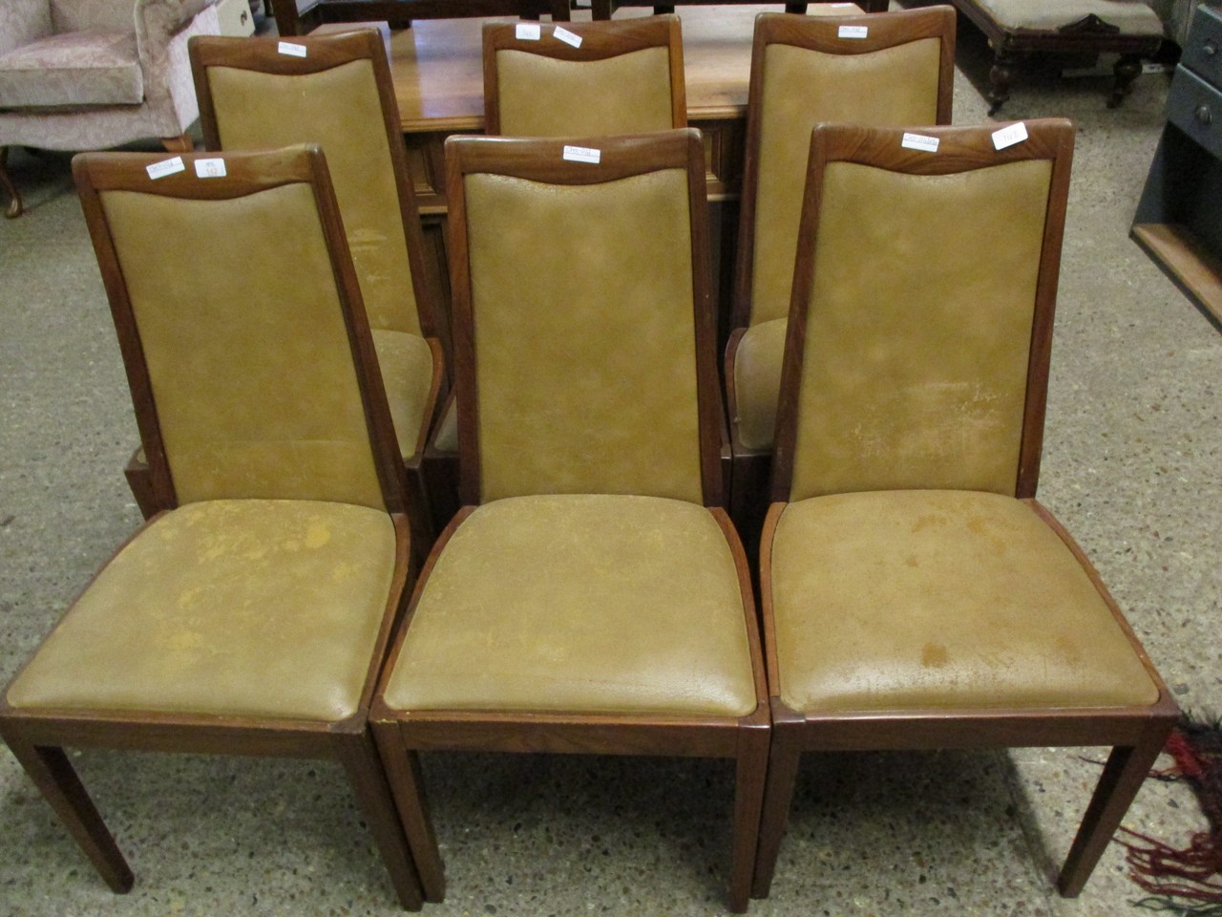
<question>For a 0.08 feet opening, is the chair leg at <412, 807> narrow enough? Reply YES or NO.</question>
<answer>NO</answer>
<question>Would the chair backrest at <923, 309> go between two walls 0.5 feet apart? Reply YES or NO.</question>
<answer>NO</answer>
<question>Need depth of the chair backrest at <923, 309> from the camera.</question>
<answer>5.3 feet</answer>
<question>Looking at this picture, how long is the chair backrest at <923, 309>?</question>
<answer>1.6 feet</answer>
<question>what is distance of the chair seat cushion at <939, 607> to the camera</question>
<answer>5.0 feet</answer>
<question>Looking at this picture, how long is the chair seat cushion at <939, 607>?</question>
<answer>1.5 feet</answer>
